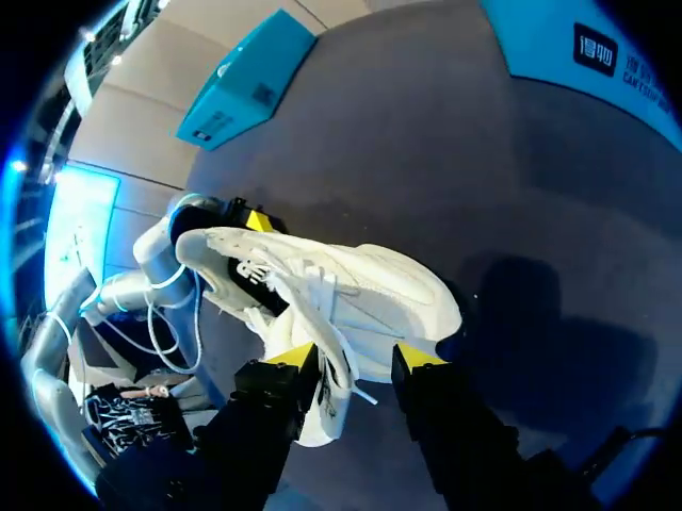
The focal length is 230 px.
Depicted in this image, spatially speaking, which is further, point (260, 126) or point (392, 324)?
point (260, 126)

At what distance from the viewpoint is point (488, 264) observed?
0.153m

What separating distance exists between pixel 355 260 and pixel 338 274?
13 millimetres

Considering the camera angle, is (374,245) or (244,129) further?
(244,129)

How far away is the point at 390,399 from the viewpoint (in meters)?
0.179

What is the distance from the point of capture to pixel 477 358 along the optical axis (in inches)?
5.79

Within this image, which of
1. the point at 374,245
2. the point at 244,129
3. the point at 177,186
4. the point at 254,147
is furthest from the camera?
the point at 177,186

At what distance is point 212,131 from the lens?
16.00 inches

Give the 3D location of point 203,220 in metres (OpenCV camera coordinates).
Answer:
(-0.216, -0.058, 0.261)

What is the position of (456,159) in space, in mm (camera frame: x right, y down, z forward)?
(90, -92, 172)

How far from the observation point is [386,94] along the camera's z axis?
0.218 meters

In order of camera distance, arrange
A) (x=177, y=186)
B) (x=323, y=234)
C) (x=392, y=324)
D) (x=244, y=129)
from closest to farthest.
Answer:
1. (x=392, y=324)
2. (x=323, y=234)
3. (x=244, y=129)
4. (x=177, y=186)

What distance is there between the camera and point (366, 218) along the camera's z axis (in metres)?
0.214

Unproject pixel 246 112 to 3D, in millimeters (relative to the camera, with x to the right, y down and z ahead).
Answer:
(-216, -296, 332)

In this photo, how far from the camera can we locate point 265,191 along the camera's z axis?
12.29 inches

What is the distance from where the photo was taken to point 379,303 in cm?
12.7

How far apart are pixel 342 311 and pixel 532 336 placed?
0.146 meters

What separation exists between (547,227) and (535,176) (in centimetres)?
4.5

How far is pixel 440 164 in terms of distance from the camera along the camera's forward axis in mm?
179

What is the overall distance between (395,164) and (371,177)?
29mm

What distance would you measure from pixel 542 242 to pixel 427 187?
0.111 meters

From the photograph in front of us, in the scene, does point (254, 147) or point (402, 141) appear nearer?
point (402, 141)
